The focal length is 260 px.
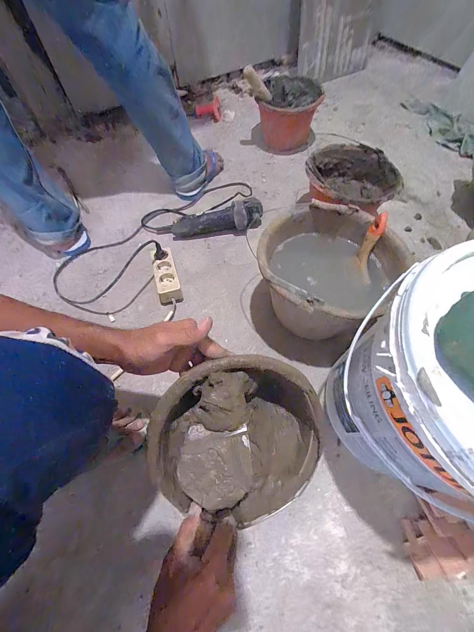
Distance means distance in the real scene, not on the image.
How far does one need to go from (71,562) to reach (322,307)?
60.5 cm

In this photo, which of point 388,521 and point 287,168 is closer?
point 388,521

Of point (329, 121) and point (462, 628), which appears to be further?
point (329, 121)

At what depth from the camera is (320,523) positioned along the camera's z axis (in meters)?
0.46

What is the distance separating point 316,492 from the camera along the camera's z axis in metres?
0.48

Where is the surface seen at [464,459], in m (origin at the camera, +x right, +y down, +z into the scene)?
(0.193, 0.122, 0.221)

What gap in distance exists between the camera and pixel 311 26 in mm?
1111

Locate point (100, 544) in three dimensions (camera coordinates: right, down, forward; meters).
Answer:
(-0.243, 0.404, 0.460)

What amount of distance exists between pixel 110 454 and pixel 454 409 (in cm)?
54.7

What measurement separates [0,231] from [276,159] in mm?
946

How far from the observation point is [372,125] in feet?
3.55

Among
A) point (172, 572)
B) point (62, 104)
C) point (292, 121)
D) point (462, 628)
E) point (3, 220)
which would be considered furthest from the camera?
point (62, 104)

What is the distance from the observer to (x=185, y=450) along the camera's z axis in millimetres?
330

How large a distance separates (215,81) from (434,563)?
171.7 cm

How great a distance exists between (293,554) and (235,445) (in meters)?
0.28

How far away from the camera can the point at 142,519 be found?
1.546ft

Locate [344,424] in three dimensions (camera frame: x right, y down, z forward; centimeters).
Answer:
(19.6, 19.9, 47.5)

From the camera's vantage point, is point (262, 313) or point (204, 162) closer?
point (262, 313)

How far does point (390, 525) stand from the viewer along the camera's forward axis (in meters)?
0.46

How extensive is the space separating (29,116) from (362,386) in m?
1.55

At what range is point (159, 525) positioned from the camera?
465 millimetres

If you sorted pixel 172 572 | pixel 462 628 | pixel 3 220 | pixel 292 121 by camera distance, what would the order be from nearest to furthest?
1. pixel 172 572
2. pixel 462 628
3. pixel 3 220
4. pixel 292 121

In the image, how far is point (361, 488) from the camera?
487 millimetres
